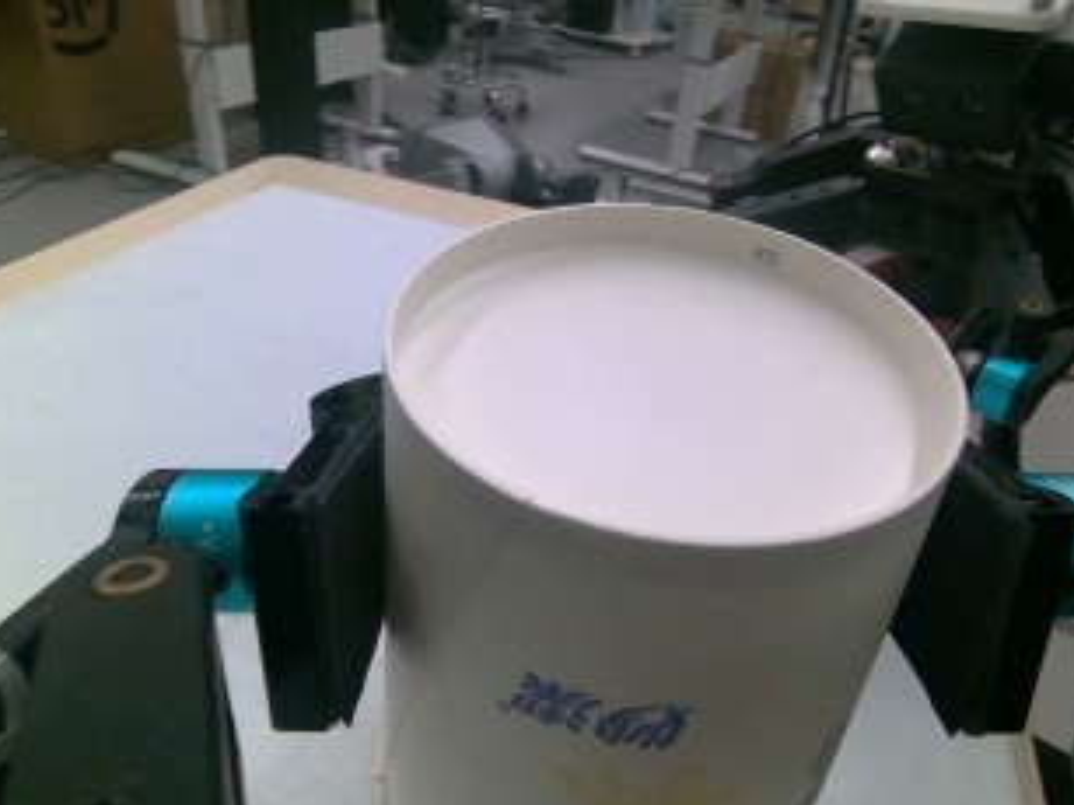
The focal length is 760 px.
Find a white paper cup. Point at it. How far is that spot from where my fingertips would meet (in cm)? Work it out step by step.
Where the fingertips would meet: at (617, 469), depth ≈ 11.4 cm
White paper cup: at (680, 397), depth ≈ 8.3 cm
Ahead = object depth − fingertip depth = 8.3 − 11.4 = -3.1 cm
Right of the fingertips ≈ 0.4 cm
Down from the fingertips ≈ -1.0 cm
Distance = √(ahead² + right² + down²) = √((-3.1)² + 0.4² + (-1.0)²) = 3.3 cm
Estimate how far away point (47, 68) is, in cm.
206.7
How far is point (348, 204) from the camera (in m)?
0.576
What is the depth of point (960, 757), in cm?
25.0
